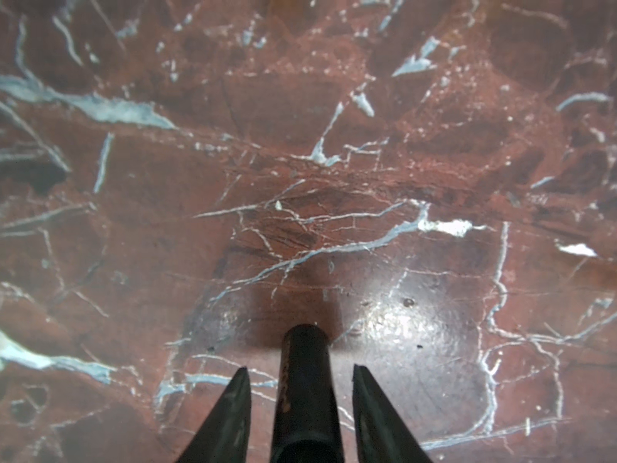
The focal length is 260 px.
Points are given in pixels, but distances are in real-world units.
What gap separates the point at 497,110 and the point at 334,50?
0.061 m

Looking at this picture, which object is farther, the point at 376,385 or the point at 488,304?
the point at 488,304

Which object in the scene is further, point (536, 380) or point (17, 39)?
point (536, 380)

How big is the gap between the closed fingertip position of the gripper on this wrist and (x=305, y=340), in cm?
1.2

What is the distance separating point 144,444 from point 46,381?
0.170 feet

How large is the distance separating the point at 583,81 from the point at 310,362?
131 millimetres

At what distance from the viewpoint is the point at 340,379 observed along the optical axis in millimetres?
115

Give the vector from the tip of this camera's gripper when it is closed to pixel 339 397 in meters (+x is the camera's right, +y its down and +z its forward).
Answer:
(0.016, 0.020, 0.022)

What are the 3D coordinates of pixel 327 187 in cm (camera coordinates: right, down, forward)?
(0.7, -1.5, 9.7)

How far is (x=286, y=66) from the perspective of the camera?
0.088 m

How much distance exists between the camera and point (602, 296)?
0.110 metres

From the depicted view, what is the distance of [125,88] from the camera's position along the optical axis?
88 millimetres

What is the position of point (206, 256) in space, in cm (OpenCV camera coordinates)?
(-4.1, 0.9, 10.2)

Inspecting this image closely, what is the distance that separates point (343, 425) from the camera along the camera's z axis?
12.0 centimetres

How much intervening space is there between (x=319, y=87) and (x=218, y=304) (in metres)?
0.087

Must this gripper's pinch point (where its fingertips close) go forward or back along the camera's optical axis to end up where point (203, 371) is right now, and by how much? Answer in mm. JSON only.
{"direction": "forward", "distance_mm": 18}

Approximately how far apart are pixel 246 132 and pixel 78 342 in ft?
0.366

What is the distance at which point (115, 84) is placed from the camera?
0.289 ft

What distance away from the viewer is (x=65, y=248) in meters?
0.100

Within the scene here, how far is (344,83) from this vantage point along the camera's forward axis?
9.0 cm

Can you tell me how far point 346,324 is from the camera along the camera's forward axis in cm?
11.0

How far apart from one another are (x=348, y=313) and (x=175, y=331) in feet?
0.241

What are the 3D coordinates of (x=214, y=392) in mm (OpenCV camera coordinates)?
(-43, 68, 116)

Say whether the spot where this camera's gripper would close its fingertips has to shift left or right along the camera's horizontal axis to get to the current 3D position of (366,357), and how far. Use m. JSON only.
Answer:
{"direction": "right", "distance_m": 0.027}

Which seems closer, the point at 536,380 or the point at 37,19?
the point at 37,19
